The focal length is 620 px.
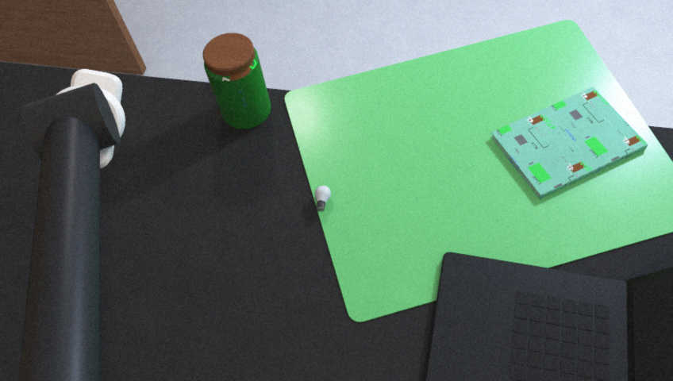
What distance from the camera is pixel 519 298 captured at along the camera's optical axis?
77.6 centimetres

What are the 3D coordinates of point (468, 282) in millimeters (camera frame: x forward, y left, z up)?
(793, -169, -118)

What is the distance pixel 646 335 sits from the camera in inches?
28.30

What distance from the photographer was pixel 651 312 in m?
0.72

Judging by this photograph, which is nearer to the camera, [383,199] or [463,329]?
[463,329]

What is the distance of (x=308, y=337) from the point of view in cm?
78.6

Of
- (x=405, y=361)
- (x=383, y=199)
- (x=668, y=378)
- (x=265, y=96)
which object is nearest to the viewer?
(x=668, y=378)

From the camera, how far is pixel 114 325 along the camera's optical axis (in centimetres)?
81.5

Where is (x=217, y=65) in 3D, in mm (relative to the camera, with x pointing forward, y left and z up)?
(859, 165, 173)

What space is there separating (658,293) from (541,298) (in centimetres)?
13.1

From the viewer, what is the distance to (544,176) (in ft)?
2.85

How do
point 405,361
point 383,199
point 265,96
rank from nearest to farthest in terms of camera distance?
point 405,361 → point 383,199 → point 265,96

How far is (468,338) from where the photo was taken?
0.76 metres

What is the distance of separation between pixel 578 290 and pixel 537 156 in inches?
8.06

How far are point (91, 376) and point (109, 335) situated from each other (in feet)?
1.59

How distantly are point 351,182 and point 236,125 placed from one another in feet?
0.67

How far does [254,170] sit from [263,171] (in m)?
0.01

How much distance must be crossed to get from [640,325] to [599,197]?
195 millimetres

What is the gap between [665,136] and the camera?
2.963 feet

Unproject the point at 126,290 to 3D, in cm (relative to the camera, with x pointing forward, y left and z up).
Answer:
(84.0, 28.4, -13.5)

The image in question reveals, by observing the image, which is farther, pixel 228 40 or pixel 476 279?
pixel 228 40

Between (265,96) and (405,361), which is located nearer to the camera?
(405,361)

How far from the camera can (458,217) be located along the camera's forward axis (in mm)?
857
